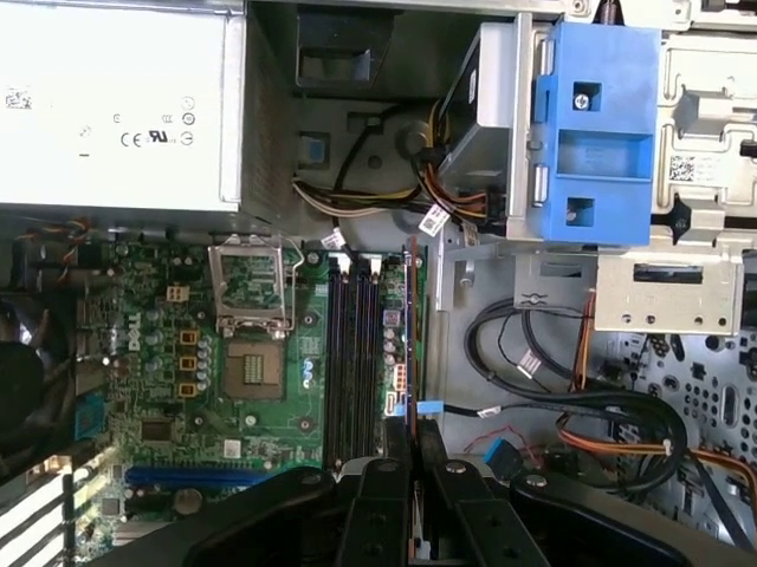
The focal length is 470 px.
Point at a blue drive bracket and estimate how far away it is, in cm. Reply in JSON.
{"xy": [595, 105], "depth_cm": 17.6}
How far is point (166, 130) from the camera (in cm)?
18.0
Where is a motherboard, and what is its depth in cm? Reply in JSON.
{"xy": [214, 408], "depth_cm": 32.8}
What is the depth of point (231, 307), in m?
0.318
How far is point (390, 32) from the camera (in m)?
0.182
